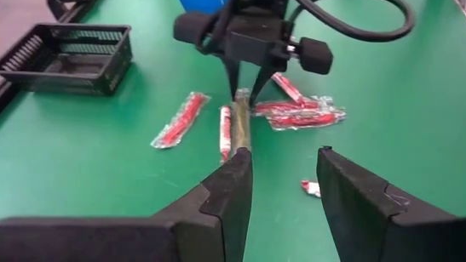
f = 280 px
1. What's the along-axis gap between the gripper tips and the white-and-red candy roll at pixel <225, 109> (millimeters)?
244 millimeters.
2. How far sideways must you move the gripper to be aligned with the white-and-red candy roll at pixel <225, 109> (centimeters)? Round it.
6 centimeters left.
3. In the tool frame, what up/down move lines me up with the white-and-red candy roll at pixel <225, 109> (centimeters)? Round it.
6 centimeters down.
